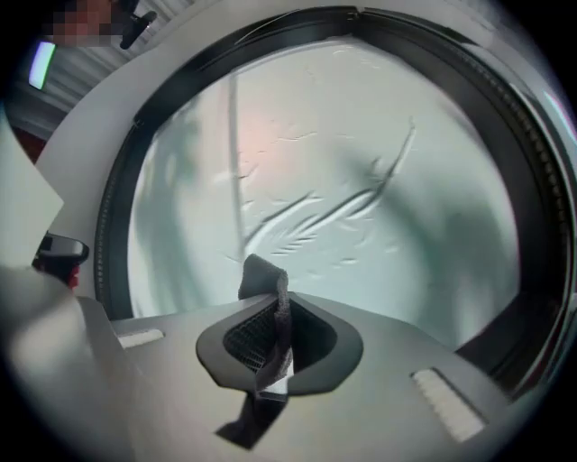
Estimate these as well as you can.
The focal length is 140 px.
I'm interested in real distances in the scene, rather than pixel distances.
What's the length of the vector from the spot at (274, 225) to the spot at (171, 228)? 18.1 cm
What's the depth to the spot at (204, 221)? 16.2 cm
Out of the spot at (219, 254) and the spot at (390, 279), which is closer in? the spot at (390, 279)
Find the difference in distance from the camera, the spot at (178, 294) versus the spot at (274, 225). 2.4 cm
